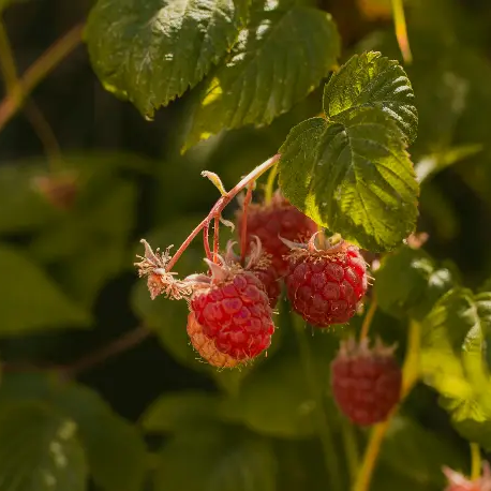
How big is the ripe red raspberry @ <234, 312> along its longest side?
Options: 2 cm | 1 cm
2 cm
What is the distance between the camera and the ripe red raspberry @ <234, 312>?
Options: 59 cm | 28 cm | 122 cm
28 cm
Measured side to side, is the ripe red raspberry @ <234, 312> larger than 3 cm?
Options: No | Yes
No
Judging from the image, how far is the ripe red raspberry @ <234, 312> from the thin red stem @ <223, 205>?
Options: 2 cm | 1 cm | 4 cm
2 cm
